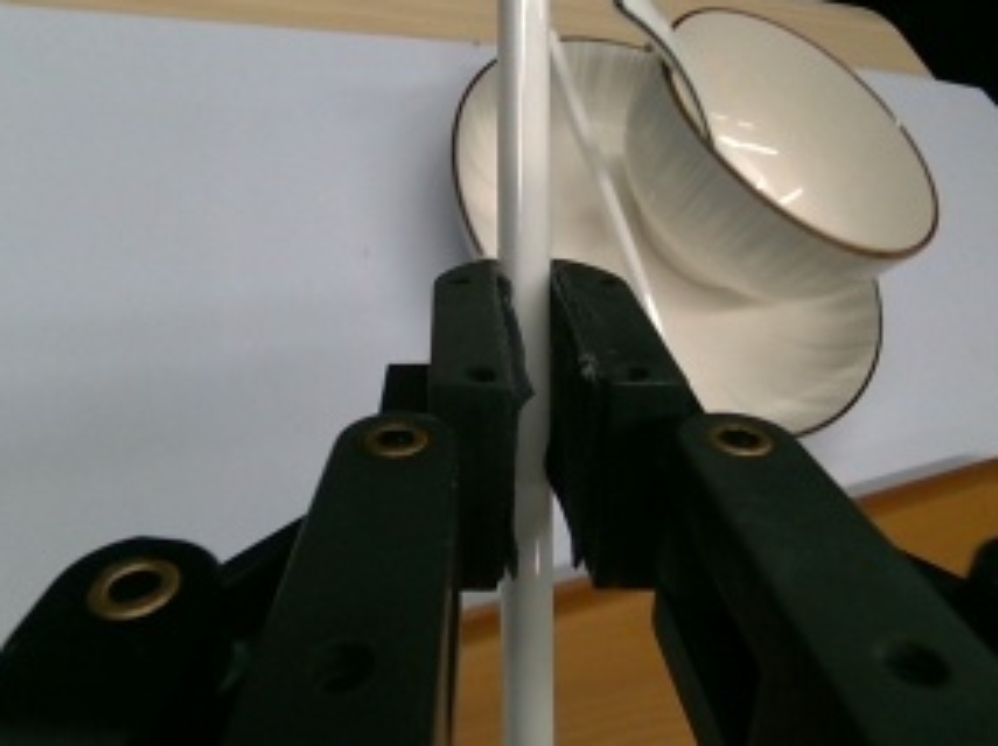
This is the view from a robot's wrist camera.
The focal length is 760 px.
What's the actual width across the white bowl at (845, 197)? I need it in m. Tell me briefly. It measures about 0.10 m.
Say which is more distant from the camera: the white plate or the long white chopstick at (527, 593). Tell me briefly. The white plate is the farther one.
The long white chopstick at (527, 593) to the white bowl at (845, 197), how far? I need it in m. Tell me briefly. Straight line: 0.25 m.
